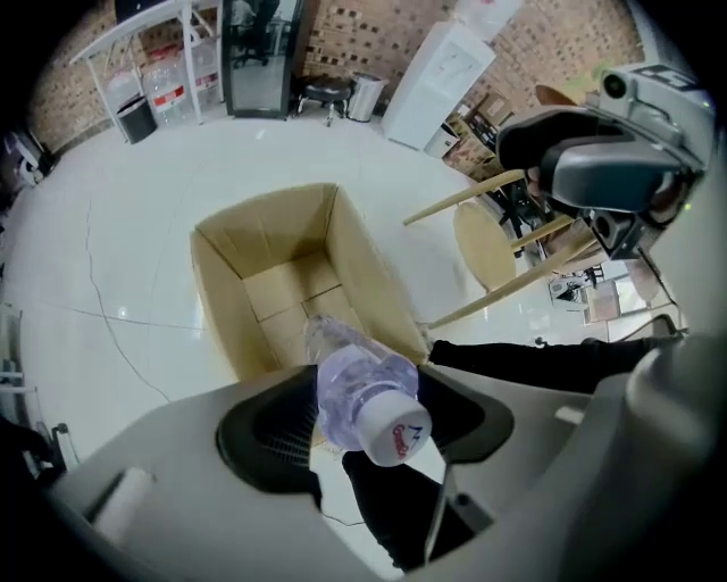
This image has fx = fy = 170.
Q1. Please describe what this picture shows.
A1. A gripper holds a clear plastic bottle near an open cardboard box on a pale, glossy floor, with furniture and brick-patterned walls in the background.

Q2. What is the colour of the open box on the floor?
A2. Light brown

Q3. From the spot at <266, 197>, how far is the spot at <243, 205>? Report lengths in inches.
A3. 1.5

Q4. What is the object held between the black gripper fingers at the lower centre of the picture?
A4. A plastic bottle

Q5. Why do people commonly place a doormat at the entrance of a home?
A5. It helps remove dirt and moisture from shoes before people enter.

